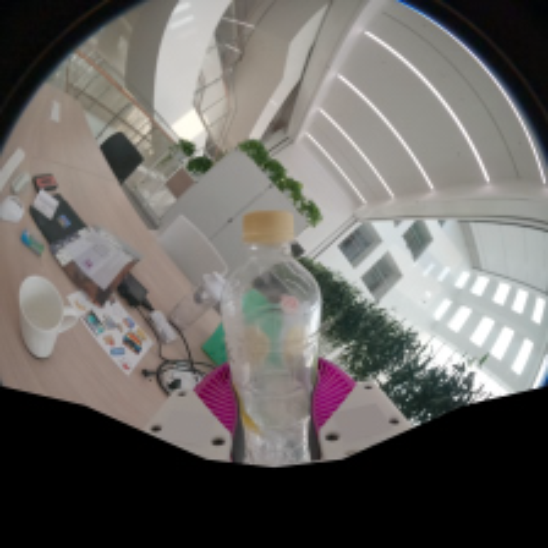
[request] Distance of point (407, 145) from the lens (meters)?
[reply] 4.069
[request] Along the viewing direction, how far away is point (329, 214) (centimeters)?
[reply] 814.2
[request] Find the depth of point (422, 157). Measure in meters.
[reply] 3.965
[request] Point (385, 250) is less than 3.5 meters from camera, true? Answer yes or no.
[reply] No.
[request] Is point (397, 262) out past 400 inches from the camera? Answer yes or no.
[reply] No.
